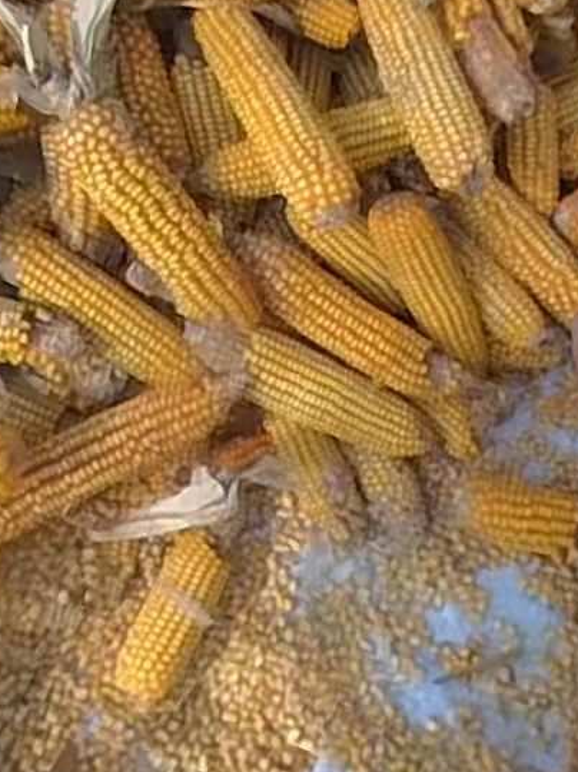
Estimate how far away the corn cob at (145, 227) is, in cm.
57.5
